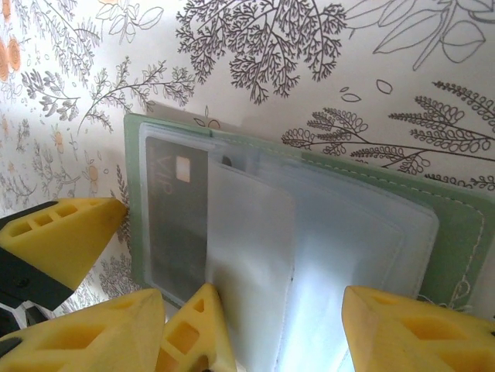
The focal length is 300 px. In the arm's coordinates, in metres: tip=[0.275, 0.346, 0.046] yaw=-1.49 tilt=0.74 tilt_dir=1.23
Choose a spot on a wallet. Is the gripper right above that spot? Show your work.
Wallet: pixel (281, 225)
Spot straight below the gripper: (292, 275)
Gap right in the image ≈ -0.003 m
Gap up in the image ≈ 0.018 m
Image right, in the arm's axes = (cos(yaw), sin(yaw)) = (cos(-1.49), sin(-1.49)) = (0.081, -0.997)
Image up, in the arm's axes = (-sin(yaw), cos(yaw)) = (0.997, 0.081)
Move = gap right · image right + gap up · image up = -0.003 · (0.081, -0.997) + 0.018 · (0.997, 0.081) = (0.018, 0.004) m
Target = tip + move = (0.275, 0.346) + (0.018, 0.004) = (0.293, 0.350) m
Length of the move = √(0.018² + 0.004²) = 0.018 m
Lined up (within 0.02 m)? 0.018 < 0.02, so yes
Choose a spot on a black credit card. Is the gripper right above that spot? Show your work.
Black credit card: pixel (175, 167)
Spot straight below the gripper: (292, 275)
Gap right in the image ≈ -0.060 m
Gap up in the image ≈ 0.036 m
Image right, in the arm's axes = (cos(yaw), sin(yaw)) = (cos(-1.49), sin(-1.49)) = (0.081, -0.997)
Image up, in the arm's axes = (-sin(yaw), cos(yaw)) = (0.997, 0.081)
Move = gap right · image right + gap up · image up = -0.060 · (0.081, -0.997) + 0.036 · (0.997, 0.081) = (0.031, 0.063) m
Target = tip + move = (0.275, 0.346) + (0.031, 0.063) = (0.306, 0.409) m
Length of the move = √(0.031² + 0.063²) = 0.070 m
Lined up (within 0.02 m)? 0.070 ≥ 0.02, so no
